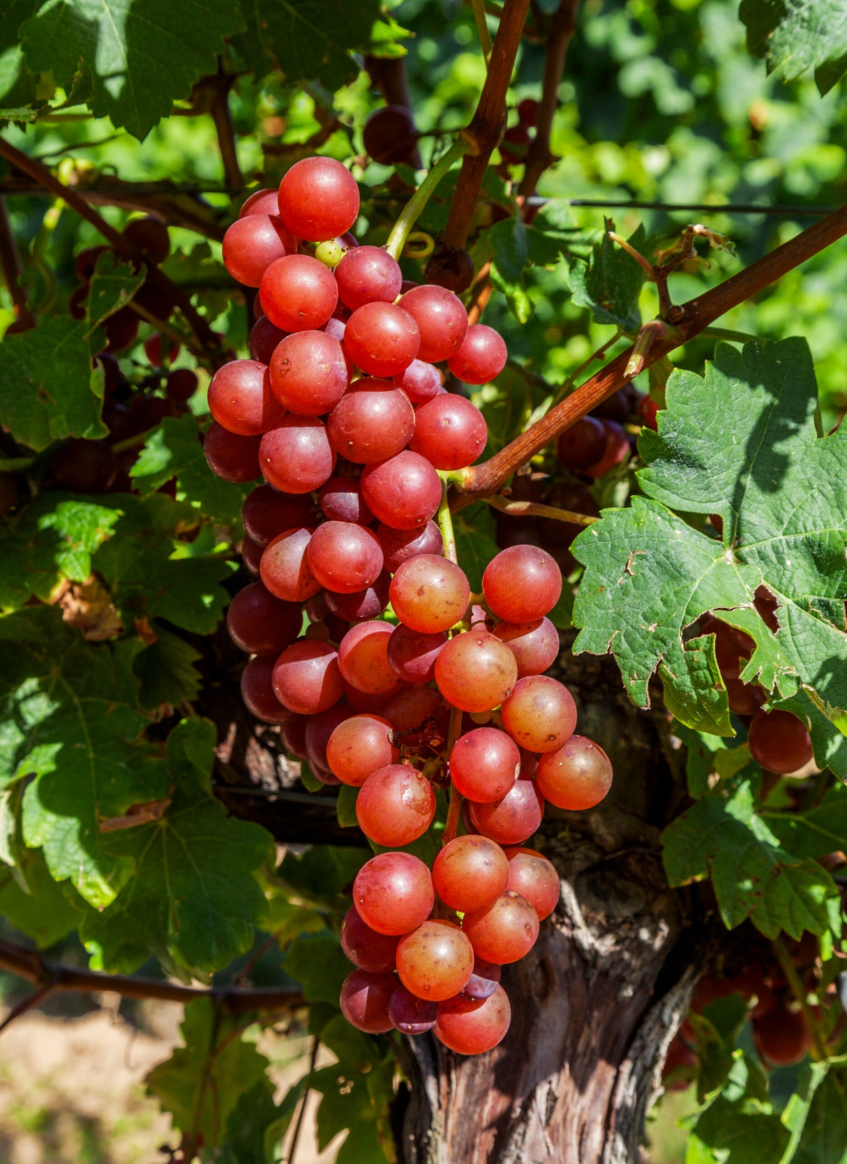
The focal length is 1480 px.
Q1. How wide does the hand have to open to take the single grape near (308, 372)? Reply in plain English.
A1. My estimate is 1.7 centimetres.

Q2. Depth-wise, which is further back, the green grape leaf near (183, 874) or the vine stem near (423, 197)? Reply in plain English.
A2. That would be the green grape leaf.

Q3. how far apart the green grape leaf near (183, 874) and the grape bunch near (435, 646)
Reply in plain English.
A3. About 15.6 centimetres.

